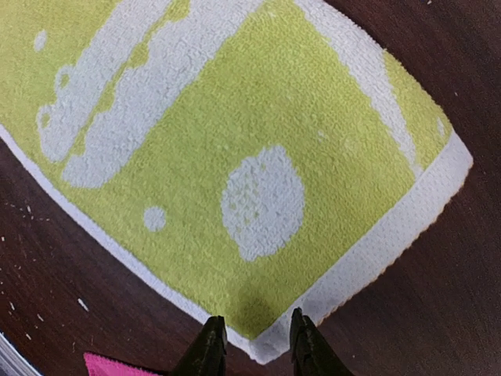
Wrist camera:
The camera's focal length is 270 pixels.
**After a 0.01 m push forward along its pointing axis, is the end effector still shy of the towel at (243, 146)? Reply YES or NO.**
YES.

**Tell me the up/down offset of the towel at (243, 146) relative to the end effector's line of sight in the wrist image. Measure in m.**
Up: 0.064 m.

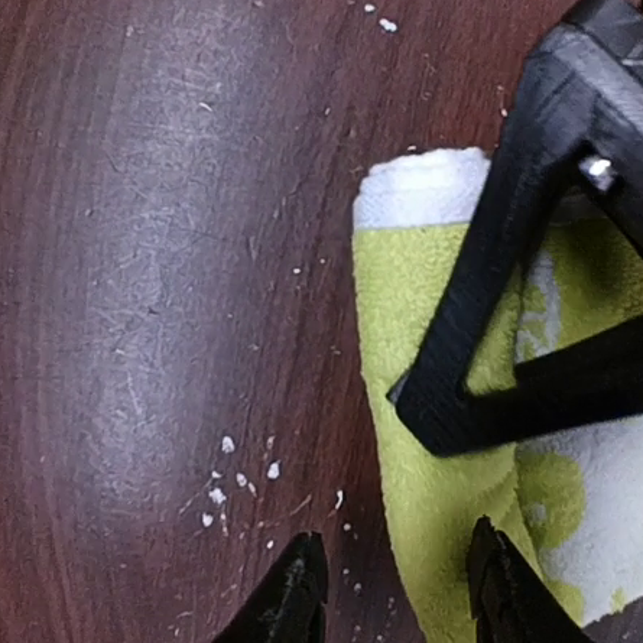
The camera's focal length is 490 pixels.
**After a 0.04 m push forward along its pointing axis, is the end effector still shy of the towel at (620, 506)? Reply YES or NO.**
NO.

